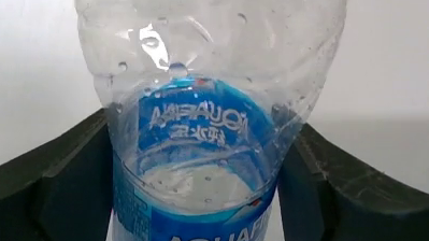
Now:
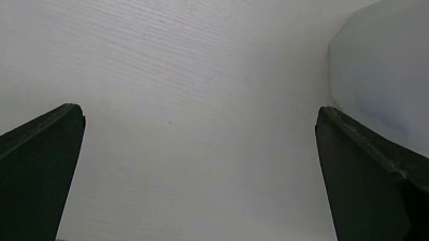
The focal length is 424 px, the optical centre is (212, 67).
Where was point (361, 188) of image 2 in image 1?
on the gripper
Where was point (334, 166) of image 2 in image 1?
on the gripper
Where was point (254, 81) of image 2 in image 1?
out of view
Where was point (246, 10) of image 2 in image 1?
hidden
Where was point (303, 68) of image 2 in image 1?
hidden
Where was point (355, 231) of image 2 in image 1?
on the gripper
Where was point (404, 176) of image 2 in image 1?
on the gripper
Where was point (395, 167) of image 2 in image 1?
on the gripper
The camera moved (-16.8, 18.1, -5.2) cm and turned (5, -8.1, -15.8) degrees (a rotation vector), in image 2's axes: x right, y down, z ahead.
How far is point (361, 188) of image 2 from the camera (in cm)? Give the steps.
Match in image 1: it moves with the camera, so can't triangulate
Depth by eye ~ 10.4 cm
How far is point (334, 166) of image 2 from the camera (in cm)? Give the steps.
Match in image 1: it moves with the camera, so can't triangulate
Depth by eye ~ 12.8 cm
